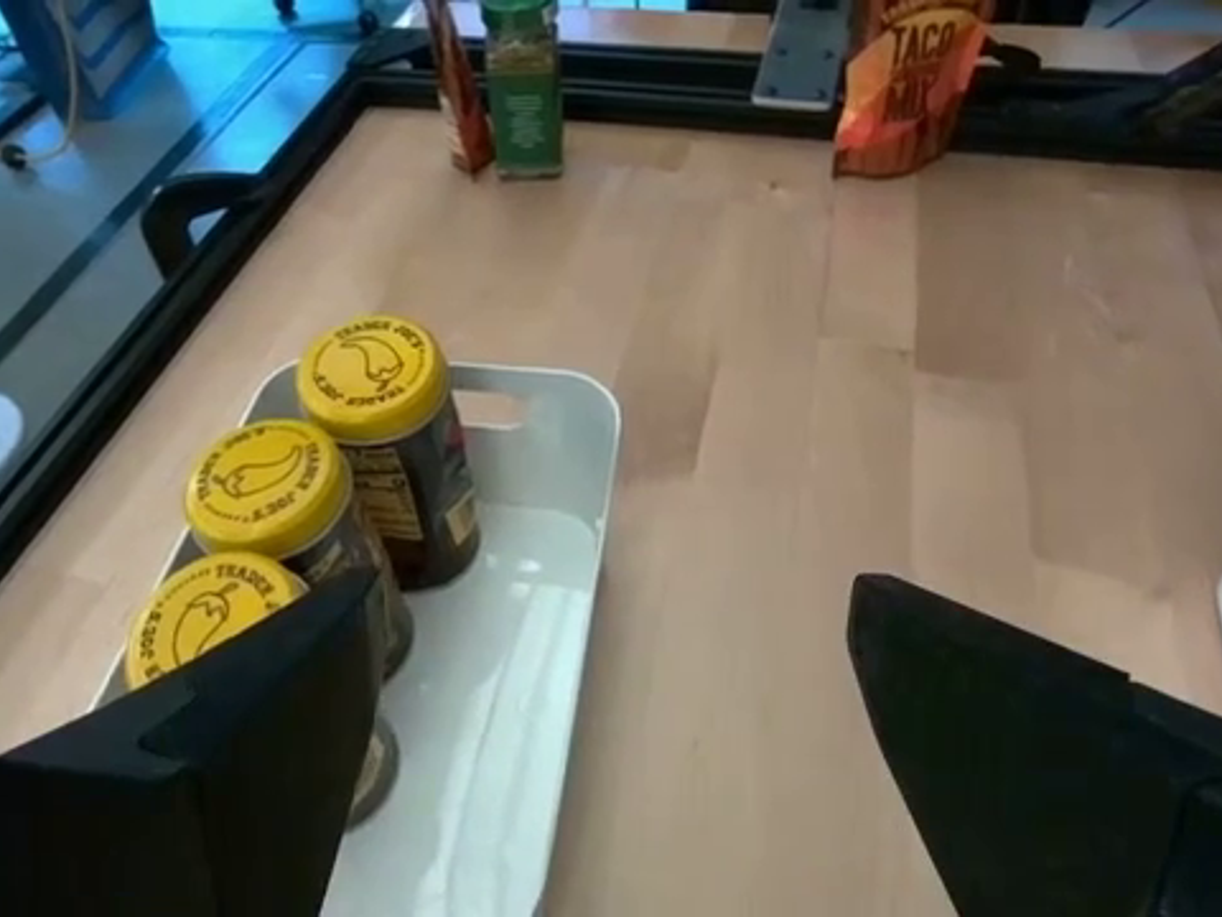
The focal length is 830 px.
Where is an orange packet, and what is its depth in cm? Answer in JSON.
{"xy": [915, 36], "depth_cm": 44.5}
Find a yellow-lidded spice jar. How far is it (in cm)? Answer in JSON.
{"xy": [372, 373], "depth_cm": 27.0}
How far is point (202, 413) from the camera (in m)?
0.423
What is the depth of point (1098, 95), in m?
0.486
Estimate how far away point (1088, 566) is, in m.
0.326
